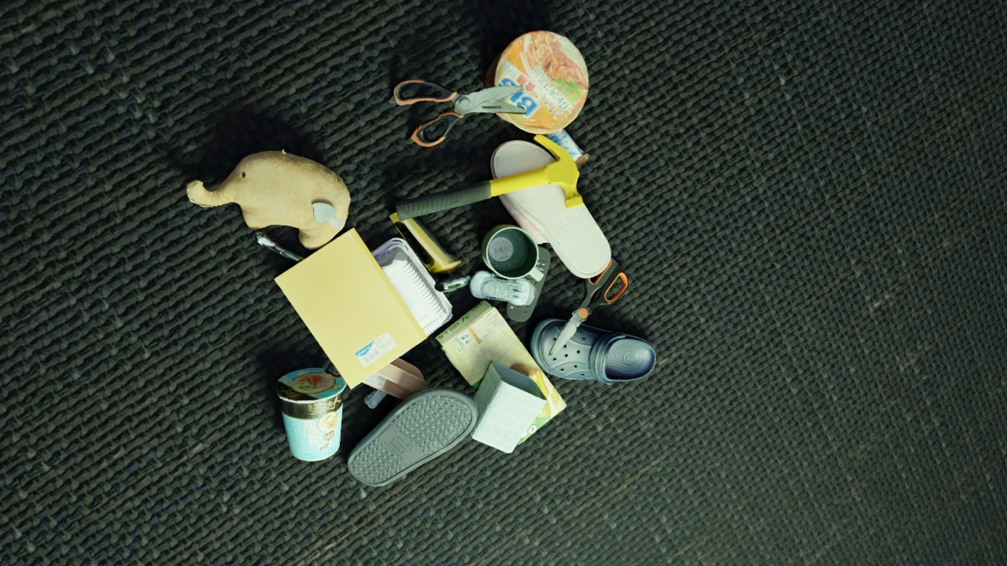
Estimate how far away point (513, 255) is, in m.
1.138
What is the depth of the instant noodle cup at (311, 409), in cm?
115.0
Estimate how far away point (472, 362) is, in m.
1.218
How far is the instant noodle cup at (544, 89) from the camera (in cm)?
113.1
